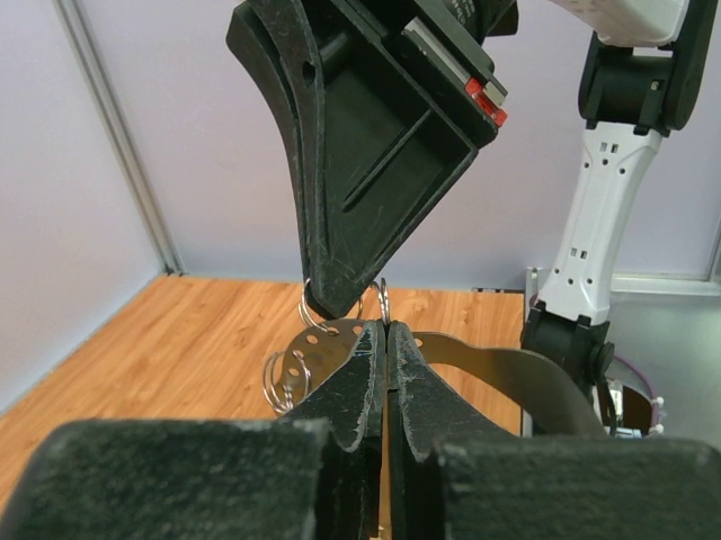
Compared with the surface at 82,258, is the surface at 719,254 closer to the camera? Answer yes or no. Answer: yes
I need to know: is the surface at 167,125 nearer the camera than the surface at 719,415 is? Answer yes or no. Answer: no
Looking at this photo, what's the depth of the surface at 47,163? Answer: 79.1 centimeters
Taking depth into account, what's the distance between the surface at 47,163 and the surface at 92,223? Answer: 12.3 centimeters
What is the depth separation between the surface at 563,60 and the surface at 92,223, the farther of the two? Answer: 22.7 centimeters
Tell me the distance between the surface at 719,415 and the surface at 167,125. Answer: 93.5 centimeters
